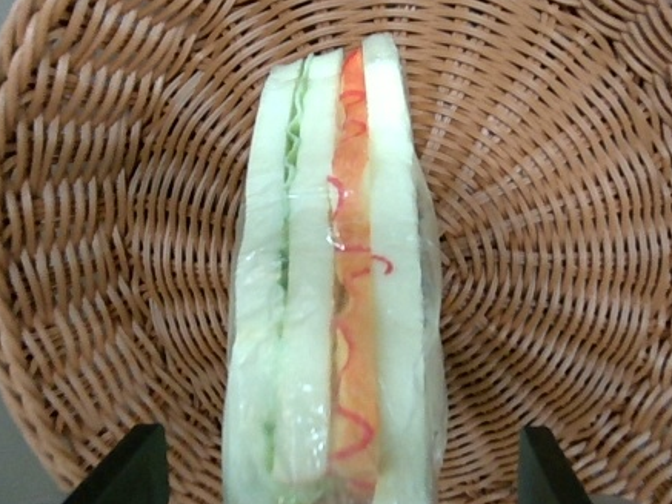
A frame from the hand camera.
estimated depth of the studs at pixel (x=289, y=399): Not in this picture.
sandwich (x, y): (x=339, y=329)
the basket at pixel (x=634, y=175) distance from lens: 21 cm.
